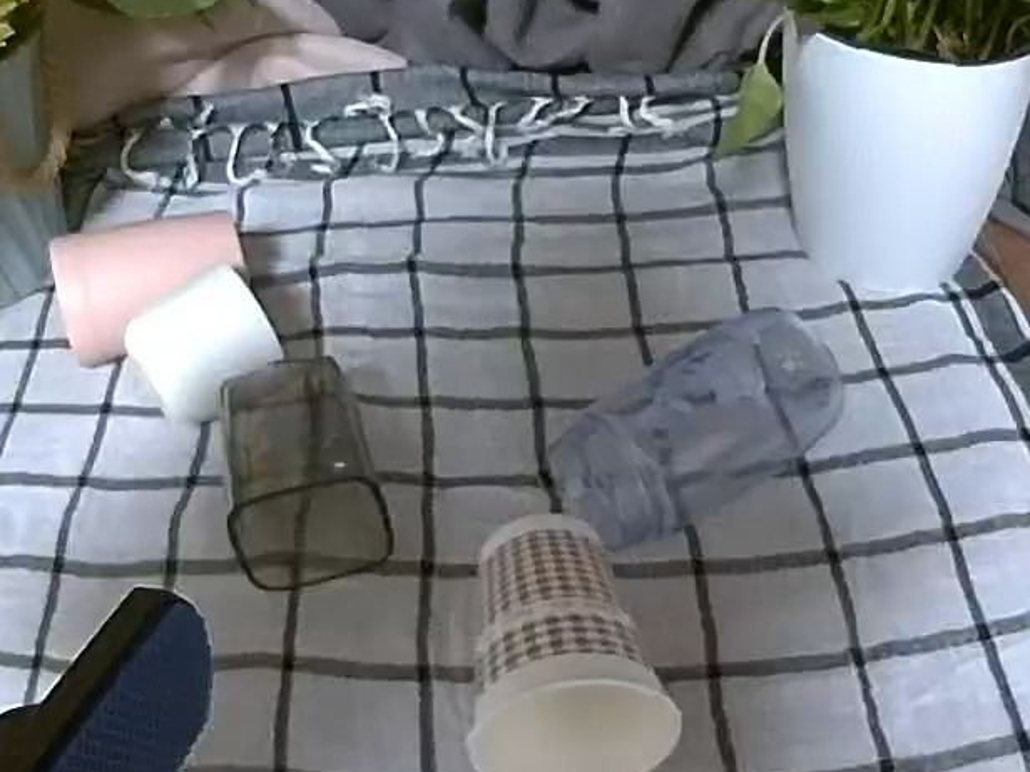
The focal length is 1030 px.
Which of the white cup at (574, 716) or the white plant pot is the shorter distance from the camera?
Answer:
The white cup is nearer the lens.
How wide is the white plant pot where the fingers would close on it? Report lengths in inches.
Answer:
The white plant pot: about 4.7 in.
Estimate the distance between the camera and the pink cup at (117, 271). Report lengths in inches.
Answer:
Roughly 19.5 in from the viewpoint.
